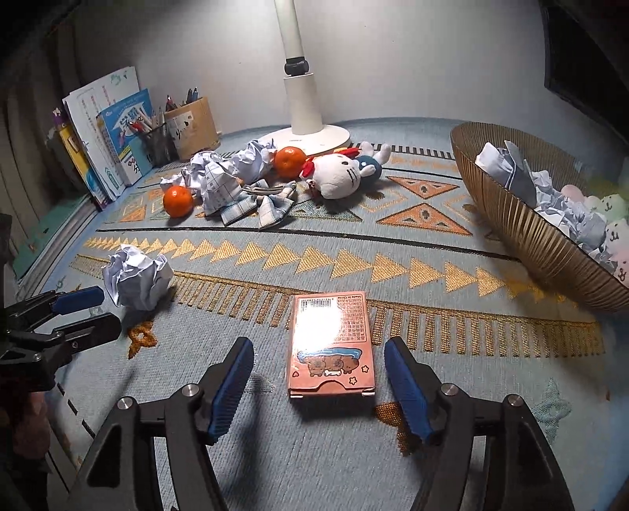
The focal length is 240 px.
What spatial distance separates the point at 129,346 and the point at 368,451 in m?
0.191

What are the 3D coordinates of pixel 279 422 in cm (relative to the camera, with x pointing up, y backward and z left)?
(-7.6, -11.1, 2.0)

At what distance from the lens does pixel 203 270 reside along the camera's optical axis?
192 millimetres

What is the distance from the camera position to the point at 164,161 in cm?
43.4

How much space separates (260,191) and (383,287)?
15.6 centimetres

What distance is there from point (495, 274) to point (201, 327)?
223 mm

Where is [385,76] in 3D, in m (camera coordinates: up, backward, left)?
(0.332, -0.283, -0.112)

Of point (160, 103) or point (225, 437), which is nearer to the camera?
point (225, 437)

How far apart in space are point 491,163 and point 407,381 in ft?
0.594

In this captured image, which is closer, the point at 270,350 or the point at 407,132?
the point at 270,350

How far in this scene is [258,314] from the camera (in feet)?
0.516

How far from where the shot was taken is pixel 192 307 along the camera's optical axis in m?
0.167

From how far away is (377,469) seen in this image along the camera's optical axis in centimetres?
8.9

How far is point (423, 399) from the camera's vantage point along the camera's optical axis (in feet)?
0.229

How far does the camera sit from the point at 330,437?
10.4 cm

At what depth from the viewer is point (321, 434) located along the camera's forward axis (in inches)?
4.15
